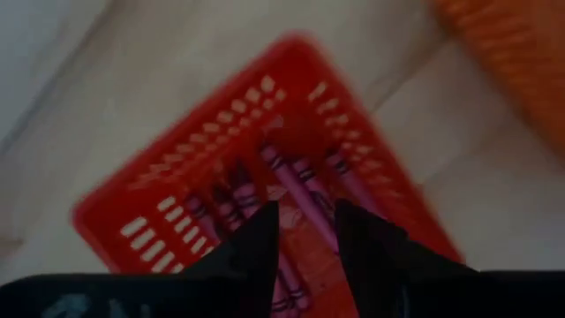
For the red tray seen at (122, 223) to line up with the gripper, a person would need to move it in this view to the right.
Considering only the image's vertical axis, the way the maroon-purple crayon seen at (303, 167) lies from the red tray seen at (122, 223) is up.
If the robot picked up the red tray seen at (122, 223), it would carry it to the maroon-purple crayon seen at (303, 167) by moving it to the right in the frame.
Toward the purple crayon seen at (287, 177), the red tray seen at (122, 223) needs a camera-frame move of 7.1 cm right, 1.9 cm up and 3.0 cm forward.
